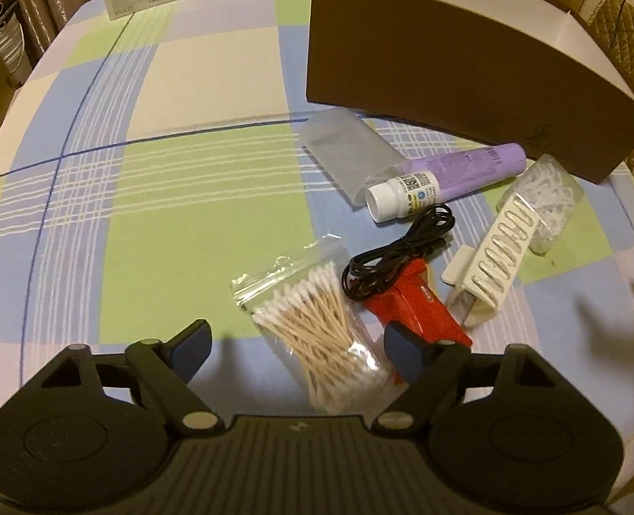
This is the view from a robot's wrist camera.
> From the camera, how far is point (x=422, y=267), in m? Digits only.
0.193
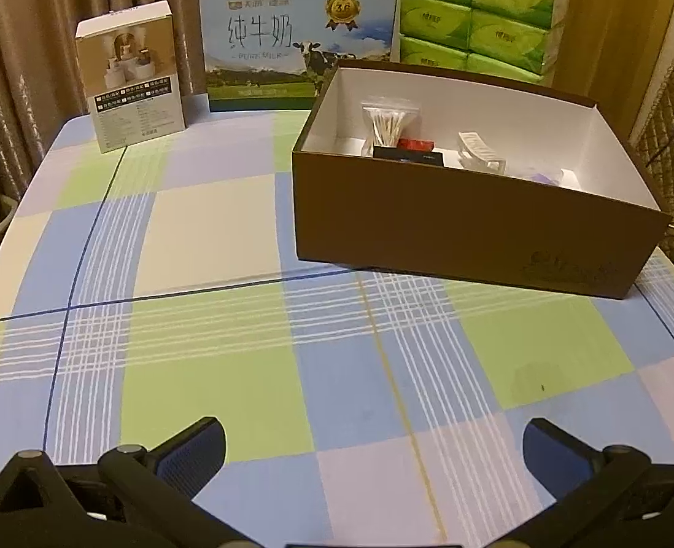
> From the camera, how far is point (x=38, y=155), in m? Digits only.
1.391
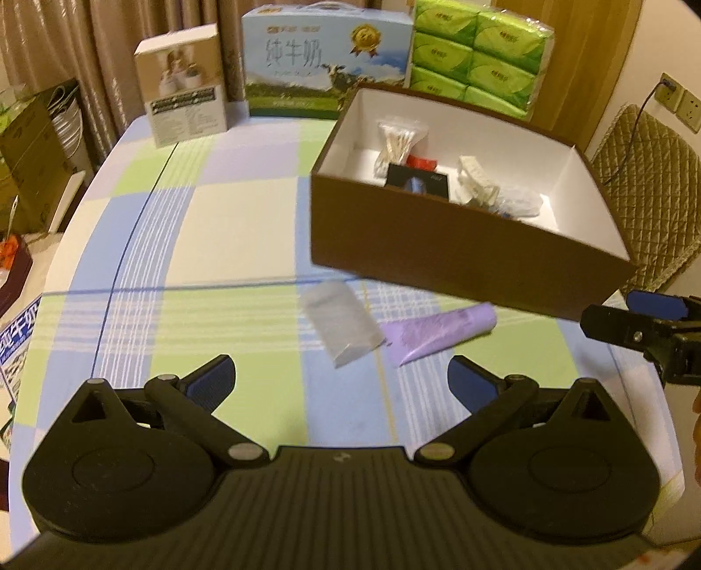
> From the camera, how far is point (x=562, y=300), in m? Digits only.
0.298
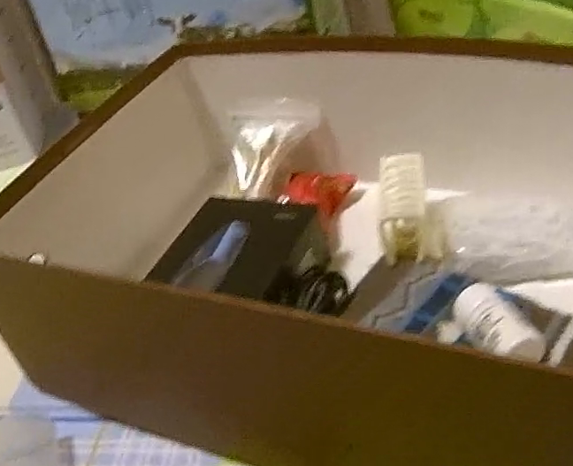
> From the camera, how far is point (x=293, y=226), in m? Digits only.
0.390
